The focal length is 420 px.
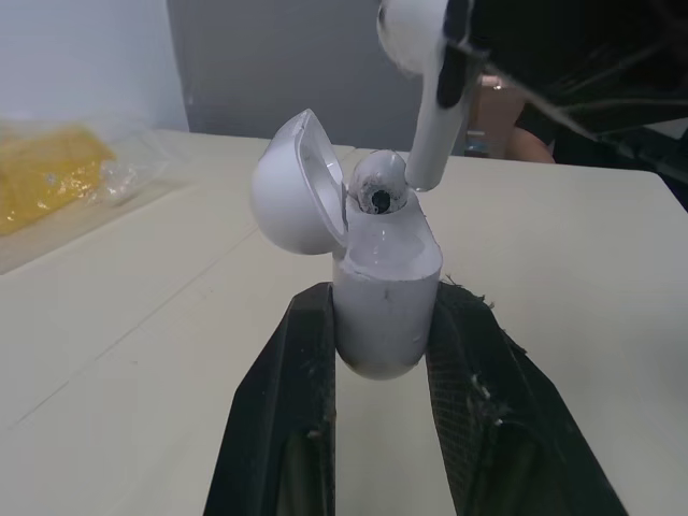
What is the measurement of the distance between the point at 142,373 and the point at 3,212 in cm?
30.4

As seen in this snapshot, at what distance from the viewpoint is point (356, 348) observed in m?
0.083

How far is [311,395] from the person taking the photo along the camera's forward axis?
62 millimetres

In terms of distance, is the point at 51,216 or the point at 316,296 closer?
the point at 316,296

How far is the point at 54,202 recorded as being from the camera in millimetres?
456

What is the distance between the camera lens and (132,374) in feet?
0.805

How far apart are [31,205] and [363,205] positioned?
19.41 inches

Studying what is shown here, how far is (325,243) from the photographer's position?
0.072 metres

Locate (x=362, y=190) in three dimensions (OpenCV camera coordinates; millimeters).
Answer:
(3, -13, 78)

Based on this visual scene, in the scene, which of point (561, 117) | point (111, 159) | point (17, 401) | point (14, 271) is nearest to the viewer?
point (561, 117)

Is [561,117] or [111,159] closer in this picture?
[561,117]

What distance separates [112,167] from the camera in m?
0.514

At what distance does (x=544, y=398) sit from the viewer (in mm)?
62

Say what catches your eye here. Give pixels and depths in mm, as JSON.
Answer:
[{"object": "white earbud case", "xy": [385, 270], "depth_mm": 74}]

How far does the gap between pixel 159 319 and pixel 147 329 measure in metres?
0.011

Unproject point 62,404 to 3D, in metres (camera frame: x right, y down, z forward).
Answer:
(-0.156, 0.080, 0.229)

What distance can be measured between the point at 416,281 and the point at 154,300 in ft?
0.925

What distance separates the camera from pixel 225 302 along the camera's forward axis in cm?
30.4
